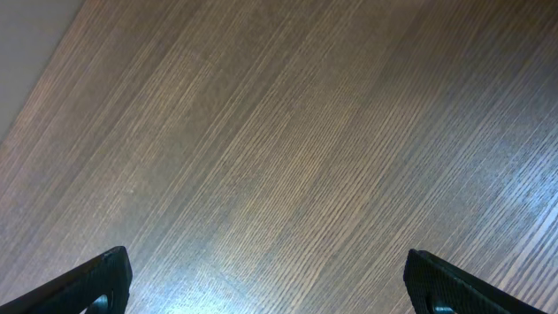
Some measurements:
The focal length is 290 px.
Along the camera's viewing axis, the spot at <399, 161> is 26cm out.
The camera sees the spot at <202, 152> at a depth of 29cm.
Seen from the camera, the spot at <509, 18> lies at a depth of 25cm.
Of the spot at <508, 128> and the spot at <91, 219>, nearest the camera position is the spot at <508, 128>.
